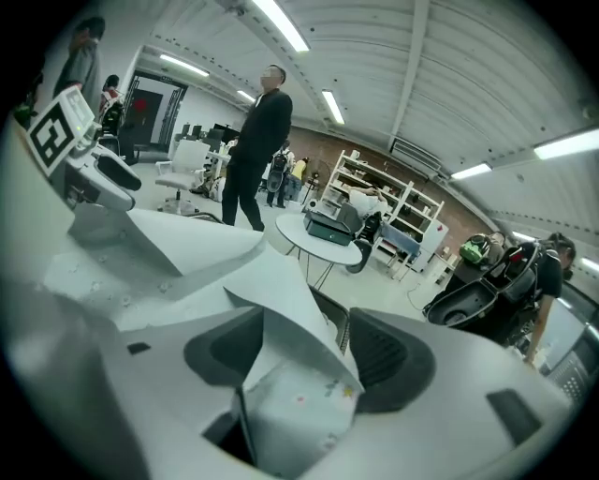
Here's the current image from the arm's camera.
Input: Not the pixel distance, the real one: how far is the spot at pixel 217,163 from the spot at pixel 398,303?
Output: about 12.2 feet
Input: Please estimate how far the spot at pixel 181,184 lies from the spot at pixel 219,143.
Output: about 4.6 feet
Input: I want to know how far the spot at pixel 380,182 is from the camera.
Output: about 11.7 feet
